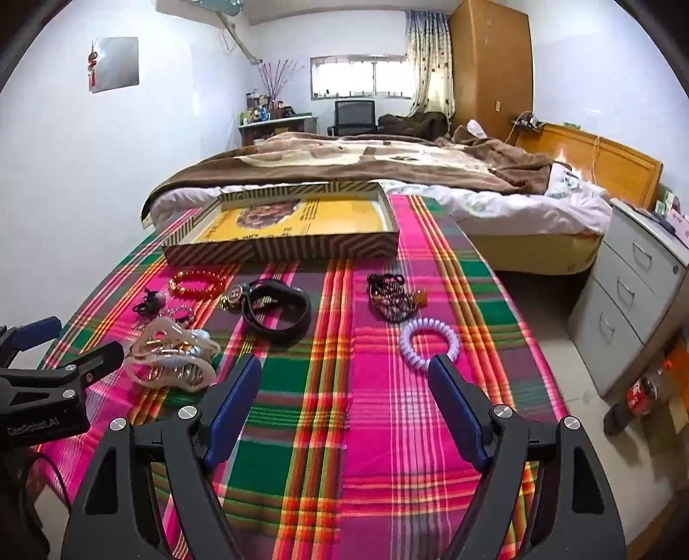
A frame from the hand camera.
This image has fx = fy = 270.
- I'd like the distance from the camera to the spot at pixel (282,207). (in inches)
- The camera is separated from the spot at pixel (282,207) by 18.3 in.
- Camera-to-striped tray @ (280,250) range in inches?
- The z-distance from the camera to the striped tray @ (280,250) is 12.2 in.
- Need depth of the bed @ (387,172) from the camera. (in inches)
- From the lens, the bed @ (387,172) is about 35.1 in away.
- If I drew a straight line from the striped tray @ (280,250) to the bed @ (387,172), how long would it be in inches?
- The striped tray @ (280,250) and the bed @ (387,172) sit about 28.9 in from each other.
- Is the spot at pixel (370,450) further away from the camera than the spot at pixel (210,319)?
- no
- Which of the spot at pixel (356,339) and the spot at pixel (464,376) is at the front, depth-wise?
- Between the spot at pixel (356,339) and the spot at pixel (464,376), the one closer to the camera is the spot at pixel (464,376).
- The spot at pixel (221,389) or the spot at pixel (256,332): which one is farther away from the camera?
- Ranking the spot at pixel (221,389) and the spot at pixel (256,332) by depth, the farther comes out as the spot at pixel (256,332).
